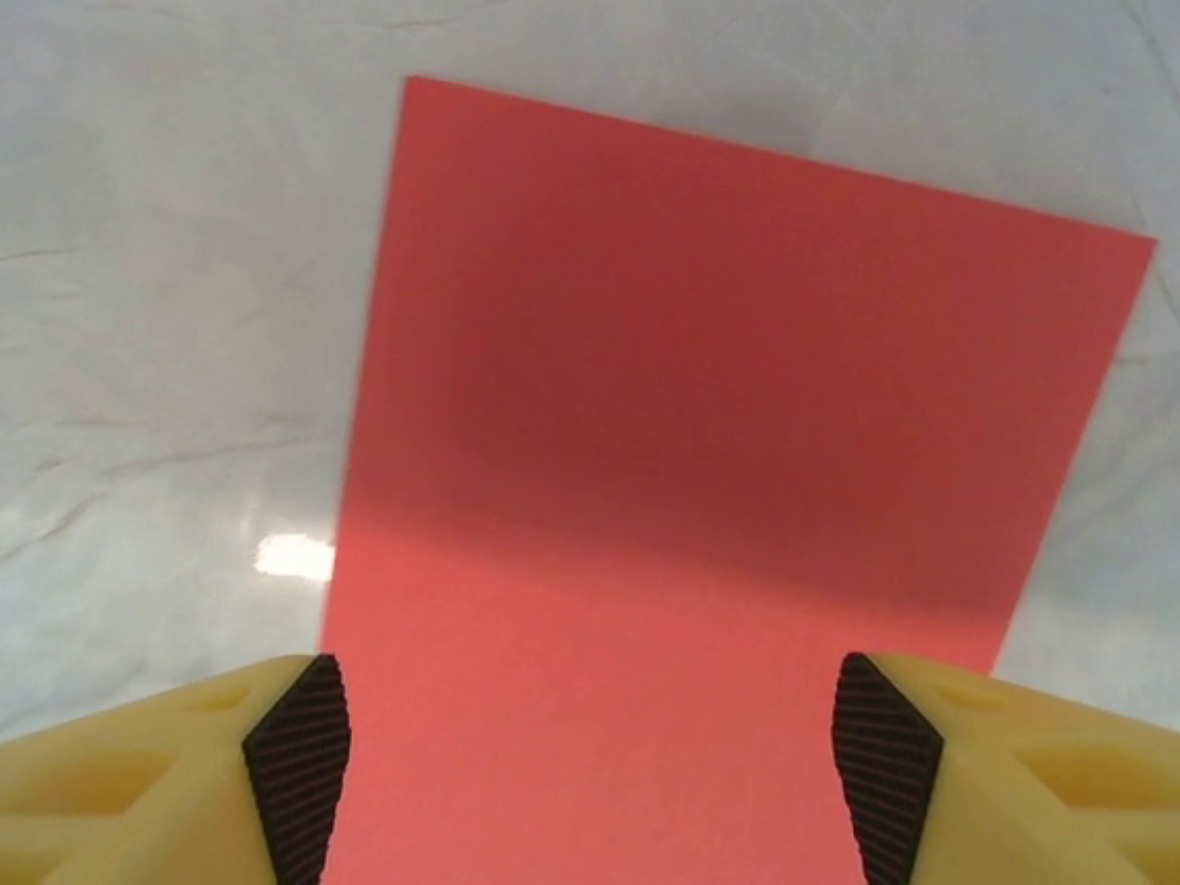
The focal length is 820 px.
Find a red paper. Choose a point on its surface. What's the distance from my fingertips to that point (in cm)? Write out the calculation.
Where the fingertips would meet: pixel (588, 696), depth ≈ 9.3 cm
Red paper: pixel (722, 415), depth ≈ 11.2 cm
Ahead = object depth - fingertip depth = 11.2 - 9.3 = 1.9 cm
Right of the fingertips ≈ 1.8 cm
Down from the fingertips ≈ -3.1 cm
Total distance = √(ahead² + right² + down²) = √(1.9² + 1.8² + (-3.1)²) = 4.1 cm
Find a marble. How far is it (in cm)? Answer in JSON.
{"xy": [160, 67], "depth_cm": 11.0}
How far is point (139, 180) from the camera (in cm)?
11.5
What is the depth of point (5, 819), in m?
0.059
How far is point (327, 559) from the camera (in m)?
0.125
